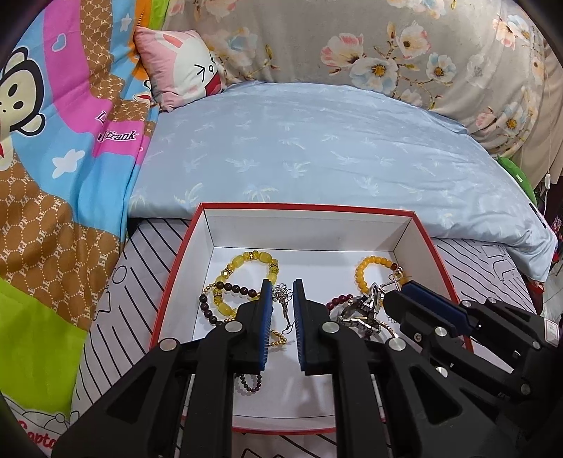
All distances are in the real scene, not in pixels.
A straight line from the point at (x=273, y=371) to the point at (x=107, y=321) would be 18 cm long.
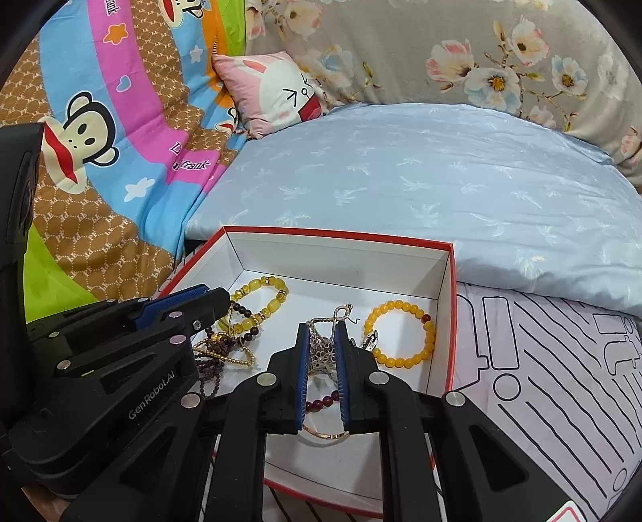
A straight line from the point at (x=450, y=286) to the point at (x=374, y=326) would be 8 cm long.
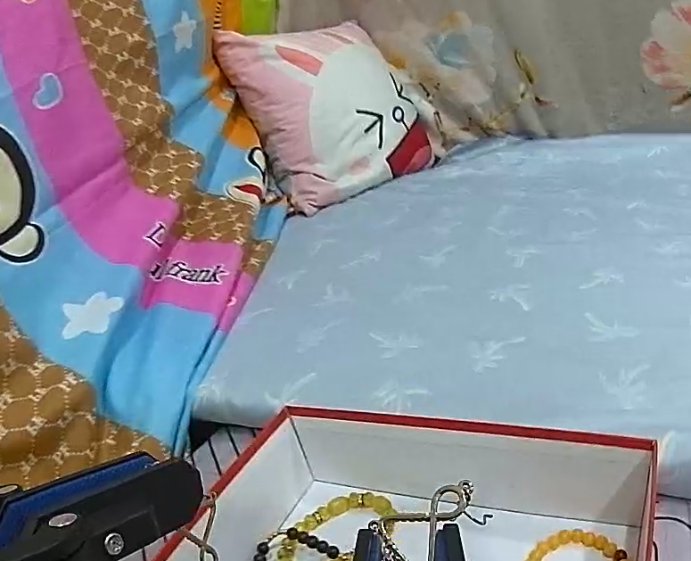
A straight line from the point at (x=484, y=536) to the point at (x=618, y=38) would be 89 cm long.
